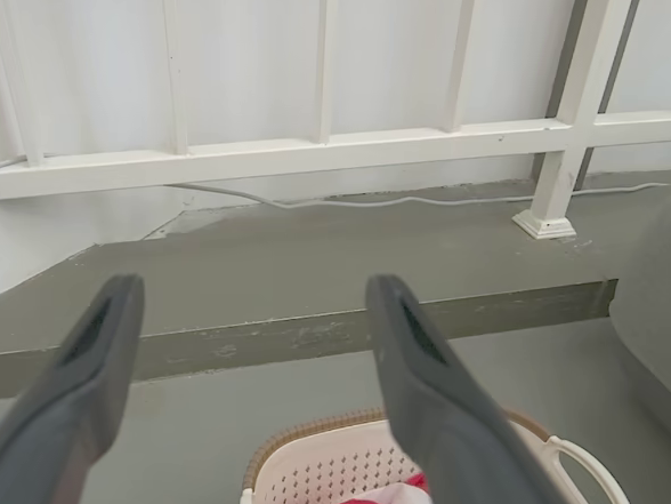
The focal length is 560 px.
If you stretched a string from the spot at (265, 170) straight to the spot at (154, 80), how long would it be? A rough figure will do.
0.28 m.
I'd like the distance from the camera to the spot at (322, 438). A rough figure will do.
0.51 m.
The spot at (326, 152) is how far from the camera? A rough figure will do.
0.78 m.
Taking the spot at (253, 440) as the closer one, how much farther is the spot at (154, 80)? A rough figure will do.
0.21 m.
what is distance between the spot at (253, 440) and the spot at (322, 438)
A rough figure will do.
0.19 m.
